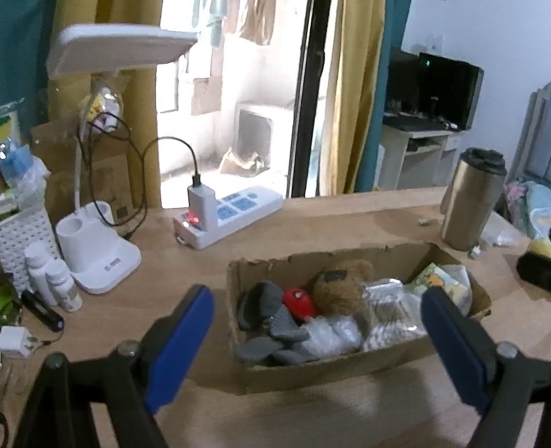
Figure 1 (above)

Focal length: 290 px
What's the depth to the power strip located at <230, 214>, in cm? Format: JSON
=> {"result_cm": 45.6}
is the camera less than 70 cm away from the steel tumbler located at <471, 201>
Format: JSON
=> {"result": true}
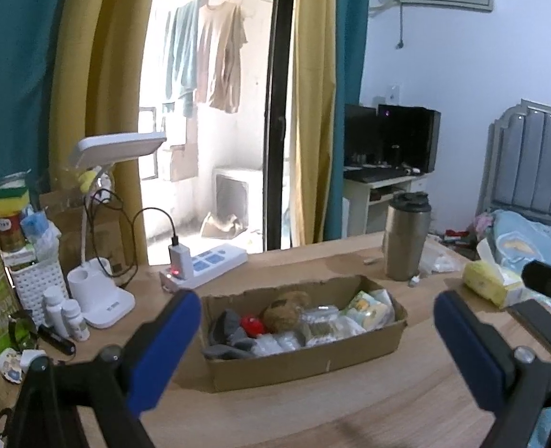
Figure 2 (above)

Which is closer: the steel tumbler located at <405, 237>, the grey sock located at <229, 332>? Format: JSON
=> {"result": "grey sock"}
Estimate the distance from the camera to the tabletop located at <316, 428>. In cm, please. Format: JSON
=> {"result_cm": 26.5}
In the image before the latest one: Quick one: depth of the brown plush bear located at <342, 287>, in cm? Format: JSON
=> {"result_cm": 27.8}
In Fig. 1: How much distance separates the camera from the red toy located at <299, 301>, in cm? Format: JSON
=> {"result_cm": 28.9}
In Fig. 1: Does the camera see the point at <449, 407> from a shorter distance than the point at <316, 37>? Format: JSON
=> {"result": true}
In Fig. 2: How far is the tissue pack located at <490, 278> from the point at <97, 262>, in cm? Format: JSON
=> {"result_cm": 71.2}
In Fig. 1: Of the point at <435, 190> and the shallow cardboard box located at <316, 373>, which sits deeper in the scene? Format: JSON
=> {"result": "point at <435, 190>"}
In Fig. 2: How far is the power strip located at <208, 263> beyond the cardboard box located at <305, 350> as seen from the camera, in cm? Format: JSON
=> {"result_cm": 27.2}
